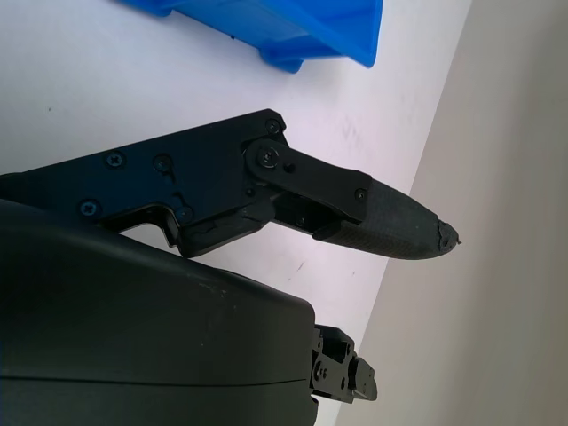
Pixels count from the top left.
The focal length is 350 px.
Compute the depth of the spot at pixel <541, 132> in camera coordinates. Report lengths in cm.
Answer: ~49.3 cm
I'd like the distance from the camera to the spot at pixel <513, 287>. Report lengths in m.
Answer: ~0.453 m
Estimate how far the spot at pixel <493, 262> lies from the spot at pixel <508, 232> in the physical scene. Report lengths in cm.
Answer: ~4.7 cm
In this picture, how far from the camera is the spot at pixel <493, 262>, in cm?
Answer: ~47.1 cm
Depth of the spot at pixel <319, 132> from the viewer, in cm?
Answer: ~31.5 cm
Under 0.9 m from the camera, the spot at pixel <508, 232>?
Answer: yes
